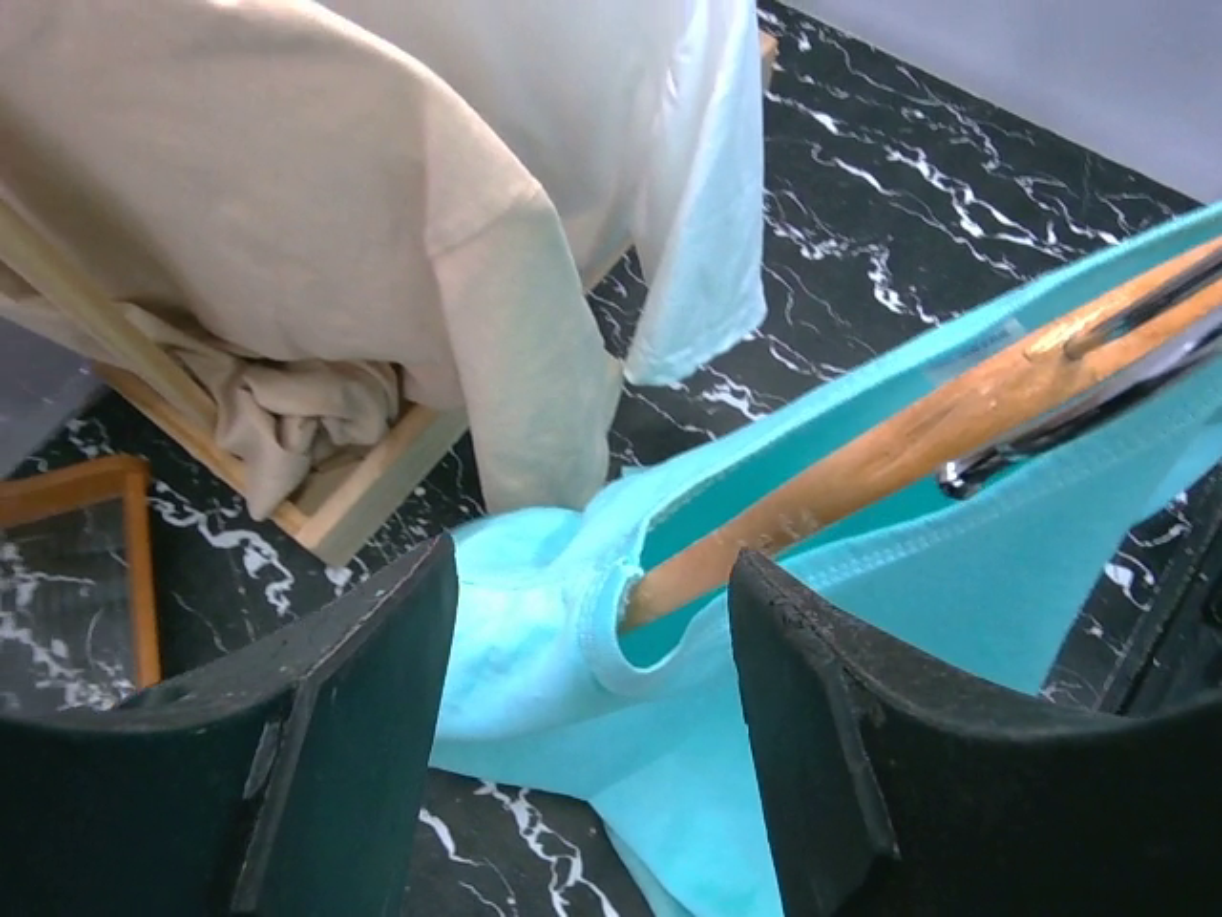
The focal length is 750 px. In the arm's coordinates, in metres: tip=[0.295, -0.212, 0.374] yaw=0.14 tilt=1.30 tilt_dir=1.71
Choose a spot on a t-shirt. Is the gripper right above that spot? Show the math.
T-shirt: at (558, 705)
Going straight down, the gripper lands at: (590, 600)
Offset right in the picture ≈ -0.009 m
Offset up in the picture ≈ -0.020 m
Picture right, in the arm's axes = (cos(yaw), sin(yaw)) = (cos(0.14), sin(0.14)) = (0.990, 0.140)
Picture up, in the arm's axes = (-sin(yaw), cos(yaw)) = (-0.140, 0.990)
Move = offset right * picture right + offset up * picture up = -0.009 * (0.990, 0.140) + (-0.020) * (-0.140, 0.990) = (-0.006, -0.021) m
Goal = tip + move = (0.295, -0.212) + (-0.006, -0.021) = (0.289, -0.233) m
Distance to move = sqrt((-0.006)^2 + (-0.021)^2) = 0.022 m
Lined up (within 0.02 m)? 0.022 >= 0.02, so no
